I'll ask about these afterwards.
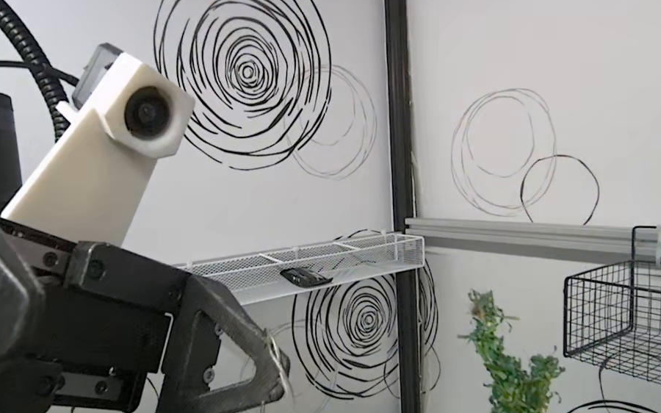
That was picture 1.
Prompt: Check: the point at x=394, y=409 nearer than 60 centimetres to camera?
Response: No.

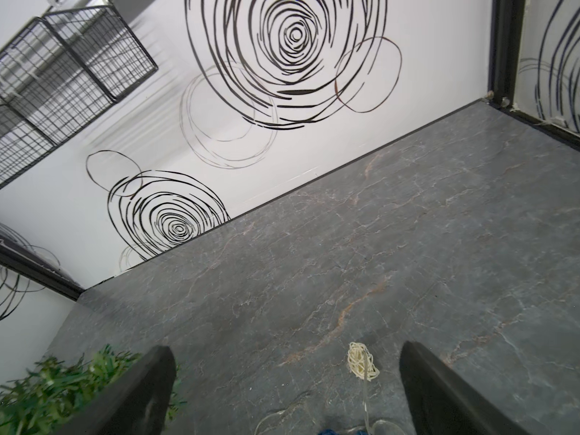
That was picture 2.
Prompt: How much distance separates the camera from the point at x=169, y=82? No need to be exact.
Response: 45 centimetres.

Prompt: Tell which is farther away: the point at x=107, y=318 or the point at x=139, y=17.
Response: The point at x=107, y=318.

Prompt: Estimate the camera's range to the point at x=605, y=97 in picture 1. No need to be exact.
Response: 69 centimetres.

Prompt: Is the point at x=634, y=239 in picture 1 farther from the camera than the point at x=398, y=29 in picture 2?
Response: Yes.

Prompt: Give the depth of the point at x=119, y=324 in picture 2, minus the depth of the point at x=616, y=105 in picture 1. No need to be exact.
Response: -15 centimetres.

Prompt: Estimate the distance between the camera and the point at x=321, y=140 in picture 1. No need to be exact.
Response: 90 centimetres.

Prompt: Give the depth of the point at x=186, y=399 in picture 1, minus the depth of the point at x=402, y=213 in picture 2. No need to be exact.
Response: -17 centimetres.

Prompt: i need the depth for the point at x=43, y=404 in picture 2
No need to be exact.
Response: 15 centimetres.

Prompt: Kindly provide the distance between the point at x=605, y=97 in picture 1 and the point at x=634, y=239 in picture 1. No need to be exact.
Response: 19 centimetres.

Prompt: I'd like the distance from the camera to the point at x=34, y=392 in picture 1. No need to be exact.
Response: 18 centimetres.

